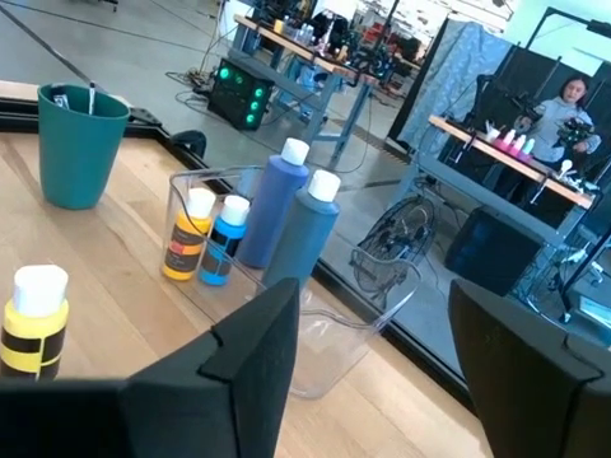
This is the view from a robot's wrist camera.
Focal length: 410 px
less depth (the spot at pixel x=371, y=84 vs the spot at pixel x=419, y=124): The spot at pixel x=371, y=84.
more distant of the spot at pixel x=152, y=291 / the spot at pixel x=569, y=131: The spot at pixel x=569, y=131.
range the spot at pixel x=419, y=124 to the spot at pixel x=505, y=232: 2.09 m.
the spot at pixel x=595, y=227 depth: 2.97 m.
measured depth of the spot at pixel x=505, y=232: 2.60 m.
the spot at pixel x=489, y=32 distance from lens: 3.76 m.
